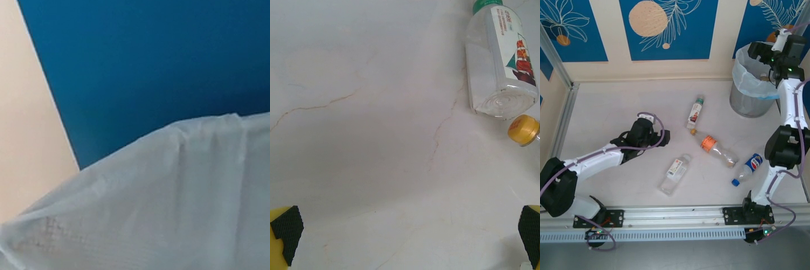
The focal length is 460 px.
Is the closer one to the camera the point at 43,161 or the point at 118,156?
the point at 118,156

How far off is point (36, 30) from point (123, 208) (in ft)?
0.371

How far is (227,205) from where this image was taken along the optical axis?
243mm

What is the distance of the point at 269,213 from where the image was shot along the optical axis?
0.245 metres

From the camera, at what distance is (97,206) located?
0.217 m

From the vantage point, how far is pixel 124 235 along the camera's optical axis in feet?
0.769

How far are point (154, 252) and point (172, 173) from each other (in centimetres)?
5.2

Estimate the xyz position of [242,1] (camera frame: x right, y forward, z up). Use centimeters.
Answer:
(5.5, 26.3, 7.0)

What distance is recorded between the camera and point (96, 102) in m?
0.298

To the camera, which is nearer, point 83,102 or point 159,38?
point 159,38

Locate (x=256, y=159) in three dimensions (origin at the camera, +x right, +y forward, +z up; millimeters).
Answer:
(55, 228, -12)

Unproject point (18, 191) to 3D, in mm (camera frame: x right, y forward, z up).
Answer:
(-91, 350, -44)

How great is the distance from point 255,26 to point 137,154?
0.107 m

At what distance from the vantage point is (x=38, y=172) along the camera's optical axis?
337 millimetres

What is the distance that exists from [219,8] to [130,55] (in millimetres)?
53

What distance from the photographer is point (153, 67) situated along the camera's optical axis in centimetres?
28.4

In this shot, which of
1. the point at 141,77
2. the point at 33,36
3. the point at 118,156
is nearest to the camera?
the point at 118,156

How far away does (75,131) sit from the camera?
31.3 centimetres

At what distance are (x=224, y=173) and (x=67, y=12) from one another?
0.120 m

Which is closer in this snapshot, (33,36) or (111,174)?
(111,174)

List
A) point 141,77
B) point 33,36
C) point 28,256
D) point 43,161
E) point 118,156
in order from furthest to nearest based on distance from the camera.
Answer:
point 43,161 → point 141,77 → point 33,36 → point 118,156 → point 28,256

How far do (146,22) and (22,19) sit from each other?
0.226 feet

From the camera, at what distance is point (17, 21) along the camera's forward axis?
0.256m
